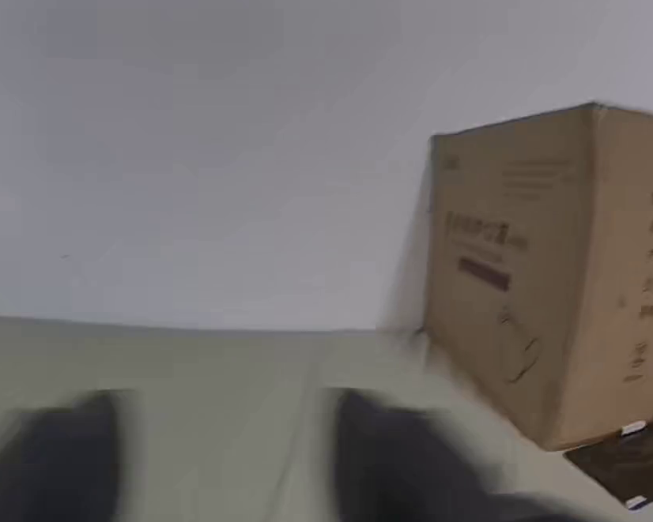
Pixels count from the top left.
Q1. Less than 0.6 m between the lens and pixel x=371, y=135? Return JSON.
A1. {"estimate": false}

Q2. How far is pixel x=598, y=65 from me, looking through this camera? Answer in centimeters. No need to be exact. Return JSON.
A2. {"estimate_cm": 118}

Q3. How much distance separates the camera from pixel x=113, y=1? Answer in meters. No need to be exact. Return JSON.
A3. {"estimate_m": 0.94}

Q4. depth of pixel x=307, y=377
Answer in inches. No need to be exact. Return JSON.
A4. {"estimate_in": 36}

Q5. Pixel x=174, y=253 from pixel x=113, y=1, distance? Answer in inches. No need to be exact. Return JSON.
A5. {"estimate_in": 27}

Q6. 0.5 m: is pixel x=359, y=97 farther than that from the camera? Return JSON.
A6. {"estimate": true}

